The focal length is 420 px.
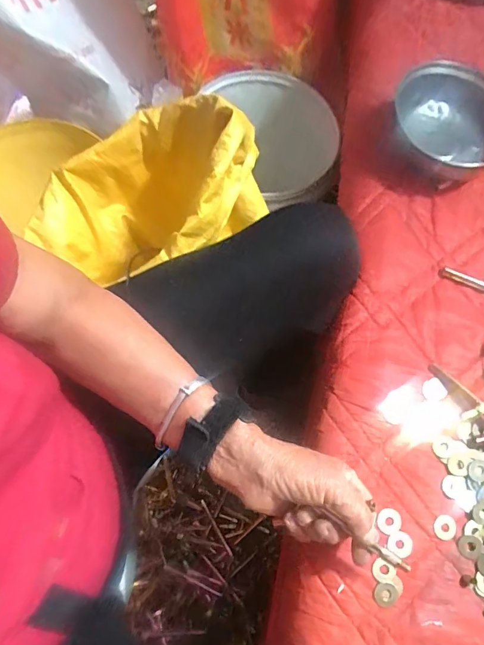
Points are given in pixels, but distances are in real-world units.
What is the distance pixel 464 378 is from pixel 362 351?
4.43 inches

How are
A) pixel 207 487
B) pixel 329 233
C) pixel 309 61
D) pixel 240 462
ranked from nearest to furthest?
pixel 240 462, pixel 329 233, pixel 207 487, pixel 309 61

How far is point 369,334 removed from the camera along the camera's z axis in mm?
427

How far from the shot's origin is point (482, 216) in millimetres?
494

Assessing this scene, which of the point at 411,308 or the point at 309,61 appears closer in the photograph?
the point at 411,308

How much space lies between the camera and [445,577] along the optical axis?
0.320 m

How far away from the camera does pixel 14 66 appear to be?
99.7 cm

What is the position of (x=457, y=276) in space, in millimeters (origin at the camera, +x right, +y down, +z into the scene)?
(246, -46, 463)

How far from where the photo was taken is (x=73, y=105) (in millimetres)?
1031

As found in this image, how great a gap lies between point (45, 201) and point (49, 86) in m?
0.436

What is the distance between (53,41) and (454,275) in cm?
81.3

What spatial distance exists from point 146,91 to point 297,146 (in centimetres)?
32.0

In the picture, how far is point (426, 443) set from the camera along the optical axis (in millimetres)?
374

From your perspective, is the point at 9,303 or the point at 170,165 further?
the point at 170,165

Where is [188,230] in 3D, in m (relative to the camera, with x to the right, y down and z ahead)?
(-0.056, -0.097, 0.541)

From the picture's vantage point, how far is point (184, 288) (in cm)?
47.6

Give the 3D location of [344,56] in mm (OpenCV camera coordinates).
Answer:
(194, -445, 833)

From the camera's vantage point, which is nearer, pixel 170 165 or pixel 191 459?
pixel 191 459

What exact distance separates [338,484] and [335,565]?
99 mm

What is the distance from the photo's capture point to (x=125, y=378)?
331 millimetres

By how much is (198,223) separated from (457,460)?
391mm

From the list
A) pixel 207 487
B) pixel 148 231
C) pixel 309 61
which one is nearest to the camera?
pixel 207 487

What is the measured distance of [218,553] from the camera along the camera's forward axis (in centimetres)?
60.9
